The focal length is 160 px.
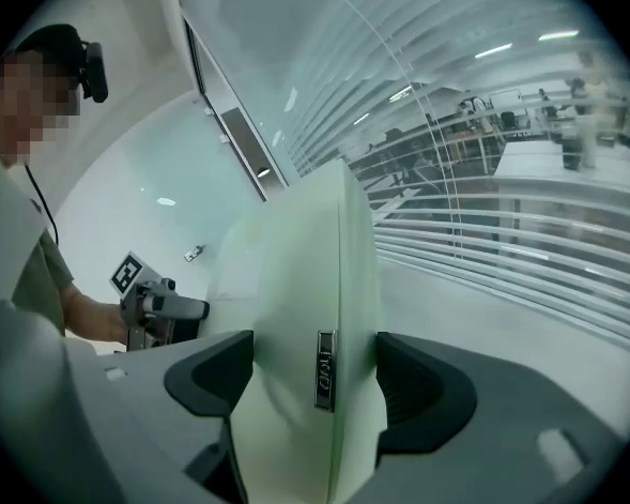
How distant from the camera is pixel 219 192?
4.047 feet

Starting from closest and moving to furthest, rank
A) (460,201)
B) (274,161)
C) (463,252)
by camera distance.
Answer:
1. (460,201)
2. (463,252)
3. (274,161)

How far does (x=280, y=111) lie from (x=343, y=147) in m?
0.241

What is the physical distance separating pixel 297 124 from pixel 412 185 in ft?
1.060

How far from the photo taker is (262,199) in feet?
4.573

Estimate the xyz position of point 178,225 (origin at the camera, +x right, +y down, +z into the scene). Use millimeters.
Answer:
(-1176, -235, 1132)

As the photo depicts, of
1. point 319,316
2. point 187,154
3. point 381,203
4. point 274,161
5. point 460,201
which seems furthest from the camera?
point 187,154

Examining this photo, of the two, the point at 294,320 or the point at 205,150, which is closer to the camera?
the point at 294,320

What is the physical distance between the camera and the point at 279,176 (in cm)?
59.2

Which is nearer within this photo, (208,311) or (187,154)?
(208,311)

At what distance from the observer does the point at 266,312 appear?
0.312 ft

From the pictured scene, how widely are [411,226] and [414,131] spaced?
6.55 inches

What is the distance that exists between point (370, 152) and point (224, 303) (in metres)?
0.314

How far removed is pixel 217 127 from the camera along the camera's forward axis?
1094 millimetres

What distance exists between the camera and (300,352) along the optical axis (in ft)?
0.238

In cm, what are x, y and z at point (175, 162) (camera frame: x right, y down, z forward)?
(-119.2, -77.9, 102.2)

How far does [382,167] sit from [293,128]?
0.927 feet

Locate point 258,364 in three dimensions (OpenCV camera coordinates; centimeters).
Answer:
(-3.5, 6.9, 8.4)

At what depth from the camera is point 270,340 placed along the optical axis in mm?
87

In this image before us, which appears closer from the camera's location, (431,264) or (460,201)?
(460,201)

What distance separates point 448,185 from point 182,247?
65.60 inches

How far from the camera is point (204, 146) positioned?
3.585 ft

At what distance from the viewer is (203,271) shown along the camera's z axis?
126.8cm
